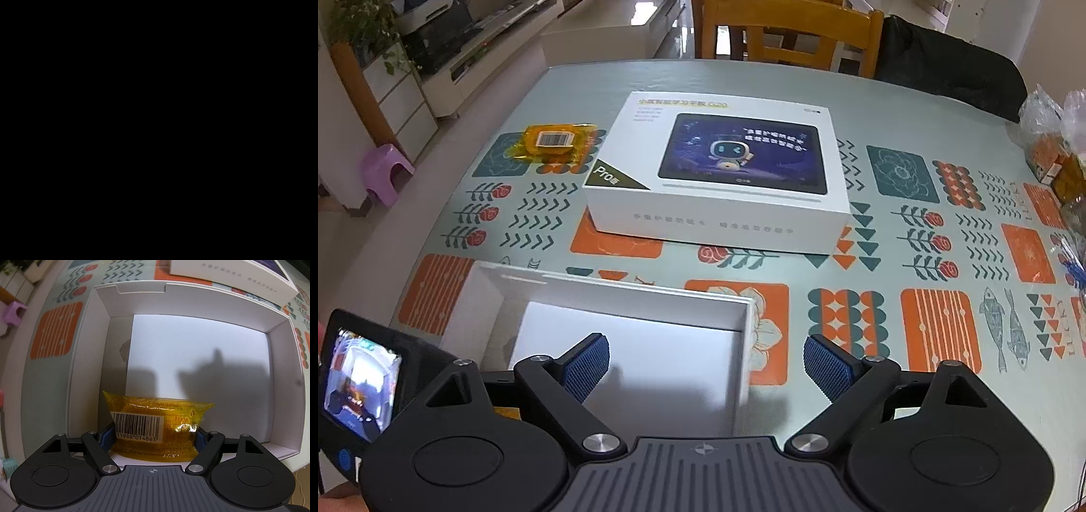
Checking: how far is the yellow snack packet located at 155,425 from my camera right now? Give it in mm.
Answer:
128
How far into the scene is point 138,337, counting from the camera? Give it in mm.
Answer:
169
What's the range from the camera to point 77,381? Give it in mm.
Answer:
117
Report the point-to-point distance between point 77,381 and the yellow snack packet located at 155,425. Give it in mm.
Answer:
81
